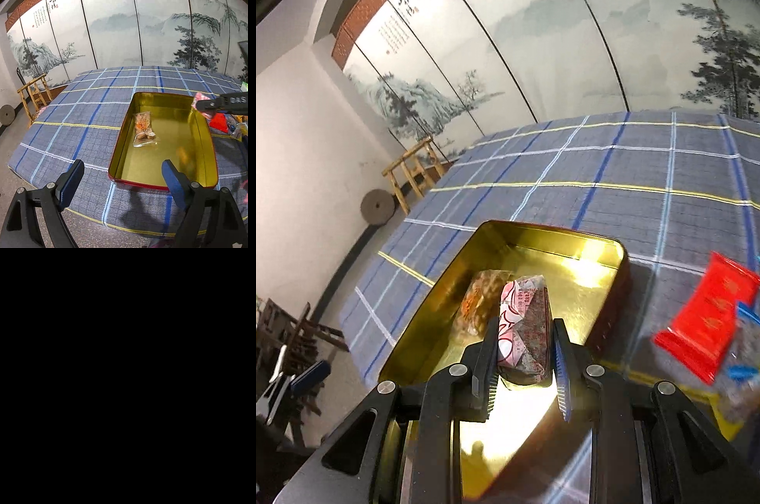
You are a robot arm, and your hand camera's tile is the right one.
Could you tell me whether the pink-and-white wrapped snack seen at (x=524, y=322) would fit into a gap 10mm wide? no
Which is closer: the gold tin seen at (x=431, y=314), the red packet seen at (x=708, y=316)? red packet
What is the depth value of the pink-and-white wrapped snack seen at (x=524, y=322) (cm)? 10.2
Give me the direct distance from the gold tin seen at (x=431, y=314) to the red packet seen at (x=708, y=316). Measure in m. 0.273
